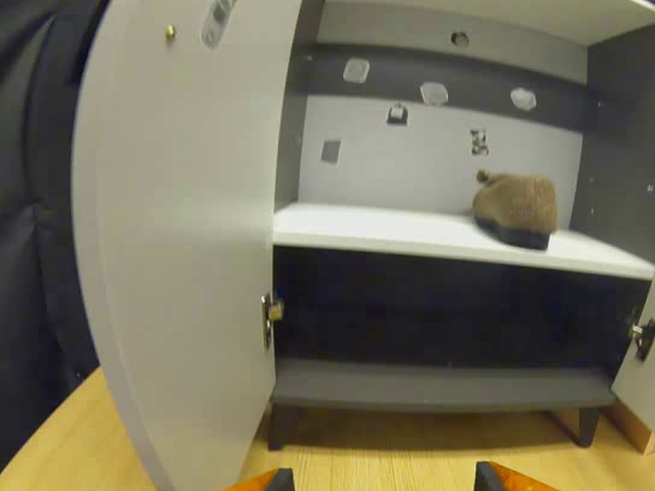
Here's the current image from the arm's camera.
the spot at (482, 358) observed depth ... 0.492 meters
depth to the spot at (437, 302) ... 0.654 meters
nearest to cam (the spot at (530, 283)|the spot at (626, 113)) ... the spot at (626, 113)
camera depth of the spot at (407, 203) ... 0.662 meters
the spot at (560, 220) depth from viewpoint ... 0.631 meters
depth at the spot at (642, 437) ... 0.404 meters
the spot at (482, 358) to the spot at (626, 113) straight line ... 0.506 meters
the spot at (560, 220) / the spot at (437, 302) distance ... 0.300 meters
